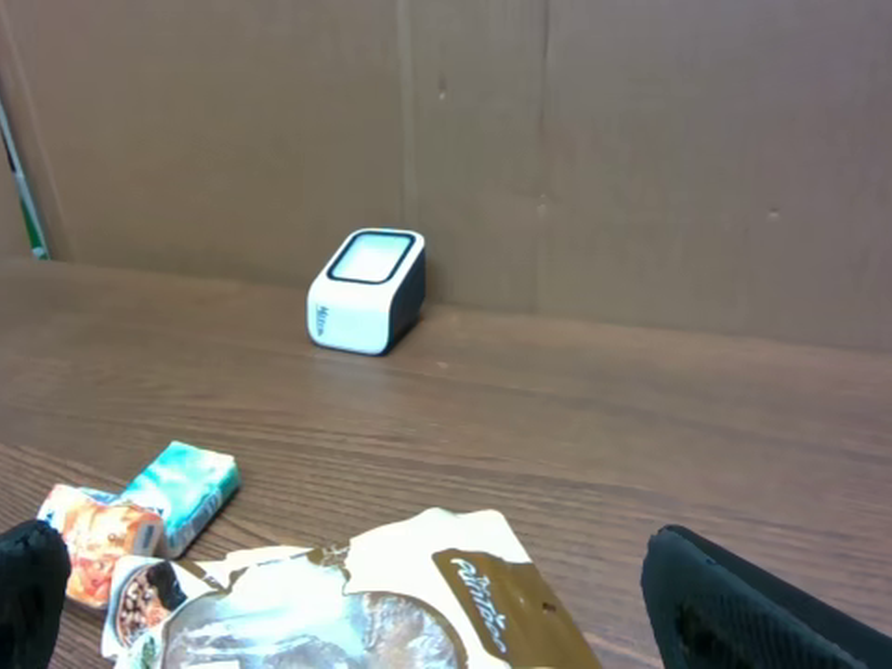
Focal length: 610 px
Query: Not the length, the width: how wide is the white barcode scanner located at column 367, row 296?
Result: 117 millimeters.
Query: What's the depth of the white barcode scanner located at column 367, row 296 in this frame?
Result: 560 millimeters.
